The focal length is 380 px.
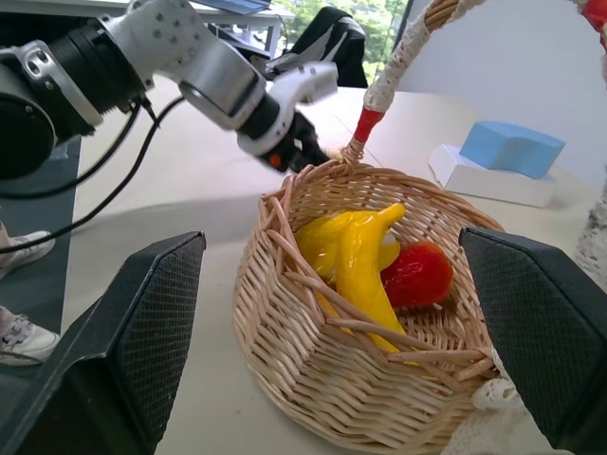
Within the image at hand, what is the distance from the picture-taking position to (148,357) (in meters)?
0.065

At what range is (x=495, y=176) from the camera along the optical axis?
1.689 feet

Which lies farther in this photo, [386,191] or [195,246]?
[386,191]

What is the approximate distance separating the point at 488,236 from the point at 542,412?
0.131ft

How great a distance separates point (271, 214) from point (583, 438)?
0.566 feet

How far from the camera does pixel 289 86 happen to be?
12.79 inches

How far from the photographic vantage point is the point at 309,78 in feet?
1.089

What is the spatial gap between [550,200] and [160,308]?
661 mm

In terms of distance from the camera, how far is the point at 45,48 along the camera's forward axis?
0.766ft

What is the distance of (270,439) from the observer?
211 millimetres

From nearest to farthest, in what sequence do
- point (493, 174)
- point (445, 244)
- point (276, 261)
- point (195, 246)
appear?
point (195, 246) → point (276, 261) → point (445, 244) → point (493, 174)

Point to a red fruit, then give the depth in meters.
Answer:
(416, 275), 0.284 meters

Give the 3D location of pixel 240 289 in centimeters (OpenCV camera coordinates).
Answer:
(-3.7, 4.0, 24.1)

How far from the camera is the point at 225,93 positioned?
0.282m

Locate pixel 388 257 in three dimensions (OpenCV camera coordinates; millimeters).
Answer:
(69, 23, 286)

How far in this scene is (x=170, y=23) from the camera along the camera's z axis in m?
0.249

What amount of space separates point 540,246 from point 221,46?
25.8cm

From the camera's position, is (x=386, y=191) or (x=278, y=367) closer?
(x=278, y=367)
